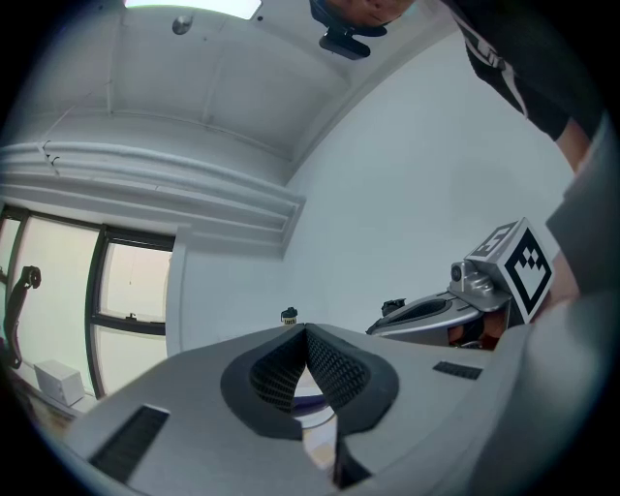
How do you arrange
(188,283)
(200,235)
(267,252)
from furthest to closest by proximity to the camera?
(267,252) > (200,235) > (188,283)

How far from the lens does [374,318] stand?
2.164ft

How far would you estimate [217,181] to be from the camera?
995 mm

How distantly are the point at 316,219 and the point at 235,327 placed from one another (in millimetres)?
1153

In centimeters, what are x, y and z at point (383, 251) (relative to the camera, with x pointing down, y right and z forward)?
(2.1, 36.1, 68.5)

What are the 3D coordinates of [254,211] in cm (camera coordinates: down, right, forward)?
(-35.7, -56.7, 139.2)

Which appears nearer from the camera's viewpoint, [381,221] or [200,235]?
[381,221]

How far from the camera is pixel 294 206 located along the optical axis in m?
1.438

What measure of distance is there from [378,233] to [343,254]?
0.255 meters

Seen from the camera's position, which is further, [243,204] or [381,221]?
[243,204]

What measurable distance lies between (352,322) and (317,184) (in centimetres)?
109.5

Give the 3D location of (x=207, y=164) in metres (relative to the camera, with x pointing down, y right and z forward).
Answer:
(-0.581, -0.719, 0.816)

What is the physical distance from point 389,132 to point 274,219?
1.332 m

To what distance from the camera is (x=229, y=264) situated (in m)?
1.223

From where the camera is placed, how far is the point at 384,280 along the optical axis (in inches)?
25.86

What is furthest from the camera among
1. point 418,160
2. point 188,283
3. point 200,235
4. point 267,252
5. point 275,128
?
point 275,128

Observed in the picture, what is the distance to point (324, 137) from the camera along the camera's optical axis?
139.5 centimetres

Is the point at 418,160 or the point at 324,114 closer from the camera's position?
the point at 418,160

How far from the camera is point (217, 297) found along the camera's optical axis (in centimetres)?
108.0

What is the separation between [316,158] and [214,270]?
1404 millimetres

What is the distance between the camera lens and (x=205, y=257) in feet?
3.669

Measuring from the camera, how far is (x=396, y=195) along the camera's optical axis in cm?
65.1

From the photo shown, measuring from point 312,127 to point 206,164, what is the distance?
1.559 m
